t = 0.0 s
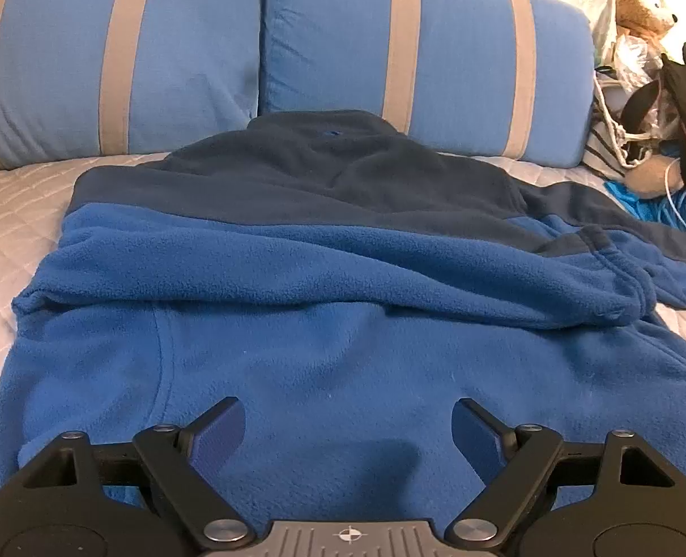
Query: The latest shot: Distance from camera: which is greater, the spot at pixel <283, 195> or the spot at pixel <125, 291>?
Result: the spot at pixel <283, 195>
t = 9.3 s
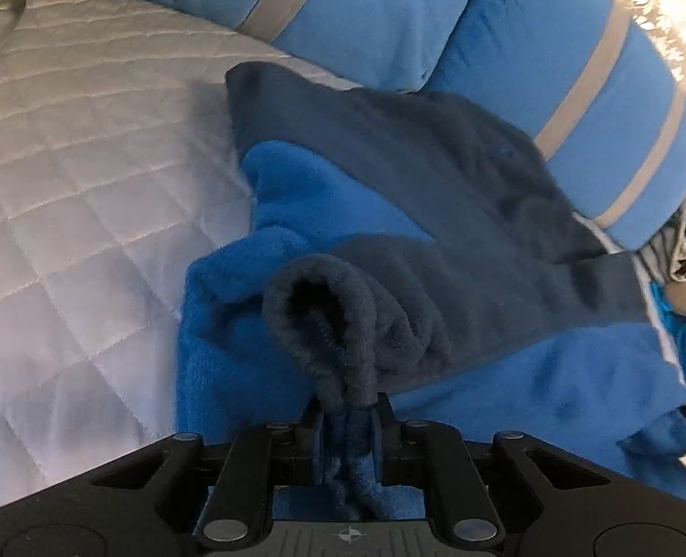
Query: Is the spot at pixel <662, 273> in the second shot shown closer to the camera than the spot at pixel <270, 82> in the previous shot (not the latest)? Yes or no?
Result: no
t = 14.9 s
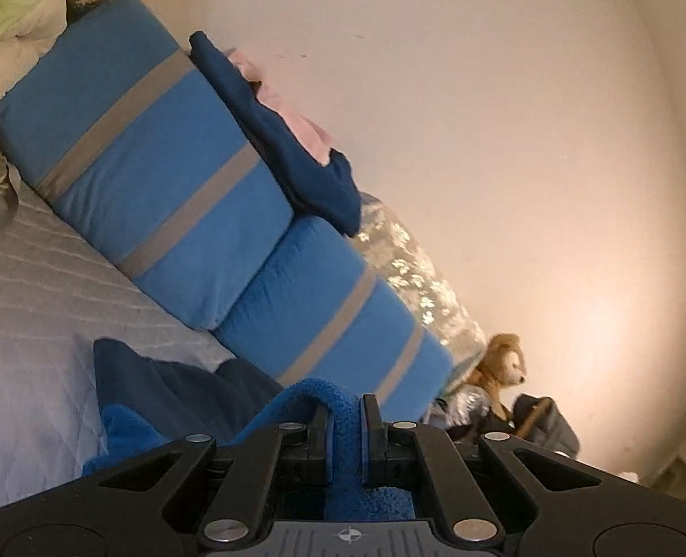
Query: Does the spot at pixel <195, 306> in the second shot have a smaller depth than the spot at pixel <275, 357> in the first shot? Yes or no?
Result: yes
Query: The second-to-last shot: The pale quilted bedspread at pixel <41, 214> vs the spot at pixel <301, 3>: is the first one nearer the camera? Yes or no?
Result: yes
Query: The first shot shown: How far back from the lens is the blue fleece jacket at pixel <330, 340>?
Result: 235 millimeters
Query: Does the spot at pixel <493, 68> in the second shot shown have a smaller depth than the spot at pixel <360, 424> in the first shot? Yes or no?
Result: no
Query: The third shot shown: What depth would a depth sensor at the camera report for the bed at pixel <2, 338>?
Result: 321 millimeters
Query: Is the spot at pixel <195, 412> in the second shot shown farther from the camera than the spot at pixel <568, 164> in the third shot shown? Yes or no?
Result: no
